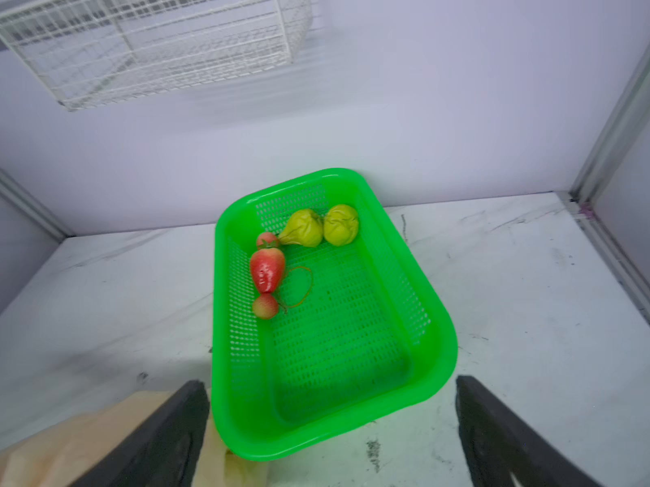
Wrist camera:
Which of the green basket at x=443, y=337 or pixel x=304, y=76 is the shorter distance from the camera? the green basket at x=443, y=337
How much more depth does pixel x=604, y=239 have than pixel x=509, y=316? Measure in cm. 6.0 centimeters
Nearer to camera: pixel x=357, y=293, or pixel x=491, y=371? pixel x=491, y=371
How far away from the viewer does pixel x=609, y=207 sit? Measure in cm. 45.2 centimeters
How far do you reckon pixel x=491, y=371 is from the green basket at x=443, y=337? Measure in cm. 11.5 centimeters
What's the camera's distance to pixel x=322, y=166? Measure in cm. 52.0 centimeters
